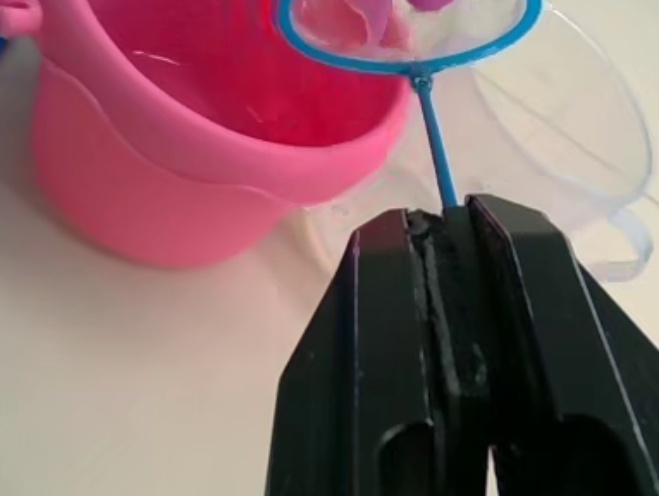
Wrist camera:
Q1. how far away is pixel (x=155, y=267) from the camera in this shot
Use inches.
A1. ~9.6 in

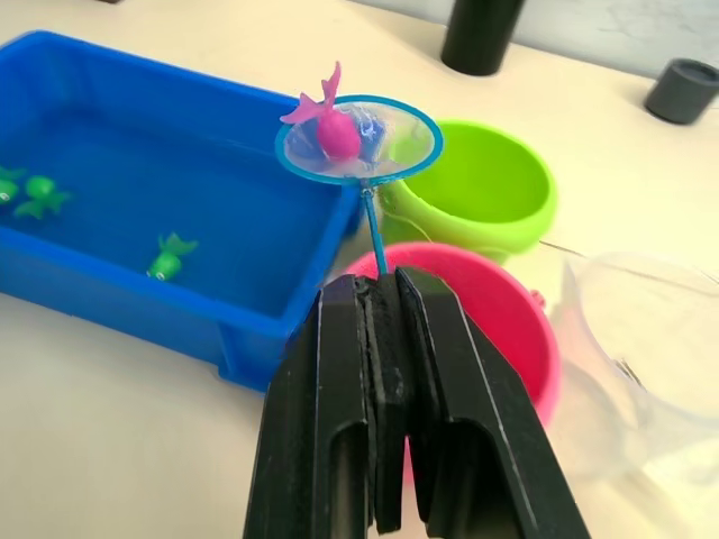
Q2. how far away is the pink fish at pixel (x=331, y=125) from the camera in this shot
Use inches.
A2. ~7.8 in

